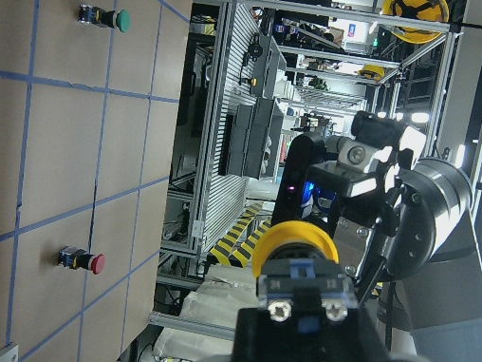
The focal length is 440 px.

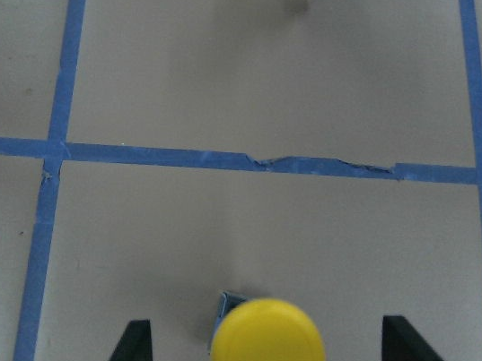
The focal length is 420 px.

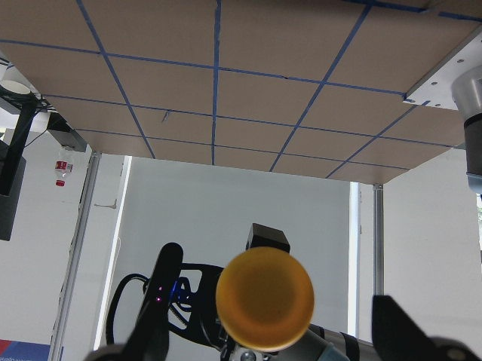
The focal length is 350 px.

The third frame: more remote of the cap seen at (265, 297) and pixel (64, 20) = Pixel (64, 20).
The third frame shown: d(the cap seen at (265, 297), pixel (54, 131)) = 1307 millimeters.
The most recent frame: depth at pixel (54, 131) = 1258 millimeters.
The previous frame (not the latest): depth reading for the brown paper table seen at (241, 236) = 221 millimeters.
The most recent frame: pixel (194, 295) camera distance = 333 millimeters.
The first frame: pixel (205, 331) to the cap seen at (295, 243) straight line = 1264 millimeters.
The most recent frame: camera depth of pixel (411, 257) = 2433 millimeters.
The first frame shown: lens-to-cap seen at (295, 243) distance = 181 millimeters.
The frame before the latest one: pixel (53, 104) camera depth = 230 millimeters.
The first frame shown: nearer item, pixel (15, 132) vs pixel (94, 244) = Pixel (15, 132).
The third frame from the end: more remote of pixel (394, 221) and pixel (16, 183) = Pixel (16, 183).
